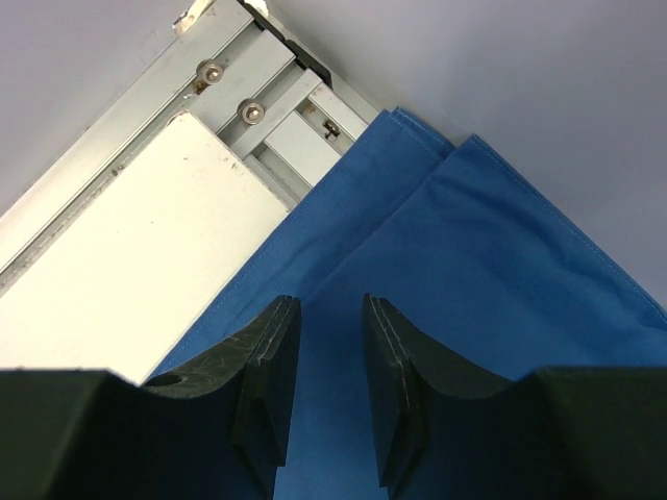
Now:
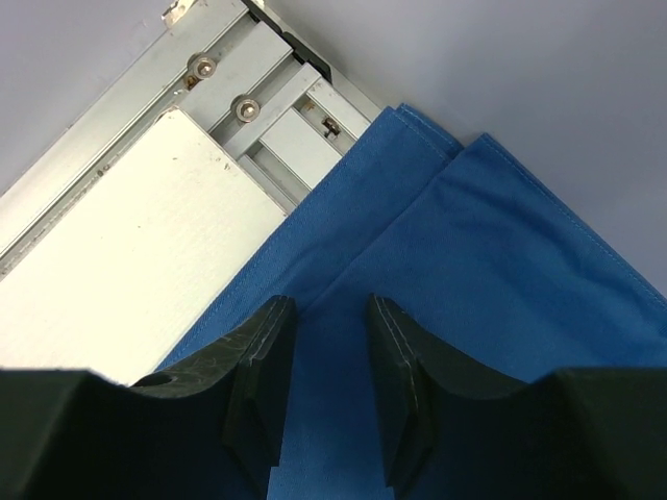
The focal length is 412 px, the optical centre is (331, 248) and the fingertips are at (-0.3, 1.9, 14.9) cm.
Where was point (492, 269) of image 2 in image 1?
[483, 260]
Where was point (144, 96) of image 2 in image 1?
[156, 100]
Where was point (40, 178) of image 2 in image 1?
[58, 177]
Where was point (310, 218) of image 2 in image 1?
[310, 213]
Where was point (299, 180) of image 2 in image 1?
[301, 179]
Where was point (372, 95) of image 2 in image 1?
[370, 98]
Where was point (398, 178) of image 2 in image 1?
[393, 177]
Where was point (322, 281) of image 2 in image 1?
[321, 272]
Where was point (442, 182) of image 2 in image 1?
[434, 181]
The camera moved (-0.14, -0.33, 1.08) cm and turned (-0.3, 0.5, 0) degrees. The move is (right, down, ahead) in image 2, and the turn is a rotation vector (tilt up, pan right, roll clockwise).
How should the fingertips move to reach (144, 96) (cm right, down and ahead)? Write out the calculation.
In image 1: (156, 100)
Lens distortion: small
Corrected for the turn = (156, 100) rotated by (0.3, -0.5, 0) degrees = (151, 97)
Shift in x = 151 - 144 = 7 px, too small to triangulate
Depth ≈ 18.1 cm
Right of the camera = (x - centre x) × depth / focal length = (144 - 331) × 18.1 / 412 = -8.2 cm
Down from the camera = (y - centre y) × depth / focal length = (96 - 248) × 18.1 / 412 = -6.7 cm
From the fingertips = (right, down, depth) - fingertips = (-8.2, -6.7, 18.1) - (-0.3, 1.9, 14.9) = (-7.9, -8.6, 3.2) cm
Between the fingers? no
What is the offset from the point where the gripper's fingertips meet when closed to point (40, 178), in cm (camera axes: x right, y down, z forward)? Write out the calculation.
In image 1: (58, 177)
Lens distortion: small
Corrected for the turn = (58, 177) rotated by (0.3, -0.5, 0) degrees = (53, 174)
Shift in x = 53 - 40 = 13 px
Pixels from centre = 53 - 331 = -278 px
Depth = (focal length × move right - pixels from centre × move ahead) / shift = (412 × (-0.14) - (-278) × 1.08) / 13 = (-57.68 - (-300.24)) / 13 = 242.56 / 13 = 18.7 cm
Right of the camera ≈ -13.5 cm
Down from the camera ≈ -3.2 cm
From the fingertips = (right, down, depth) - fingertips = (-13.5, -3.2, 18.7) - (-0.3, 1.9, 14.9) = (-13.2, -5.1, 3.8) cm
Between the fingers? no
